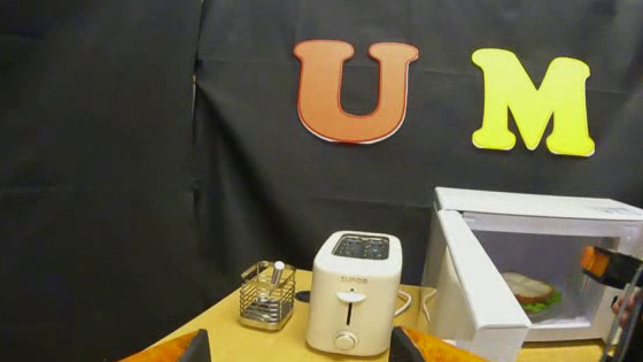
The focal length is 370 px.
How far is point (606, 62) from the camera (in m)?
0.72
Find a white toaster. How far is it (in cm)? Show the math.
Pixel: (356, 262)
Endpoints: (311, 288), (396, 297)
Size in pixels = √((396 − 311)² + (297 − 288)²) = 85 px
Physical size ≈ 11.6 cm
Distance = focal length × physical size / size in pixels = 370 × 11.6 / 85 = 50.5 cm
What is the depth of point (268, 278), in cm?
58.6
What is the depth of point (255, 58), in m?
0.93
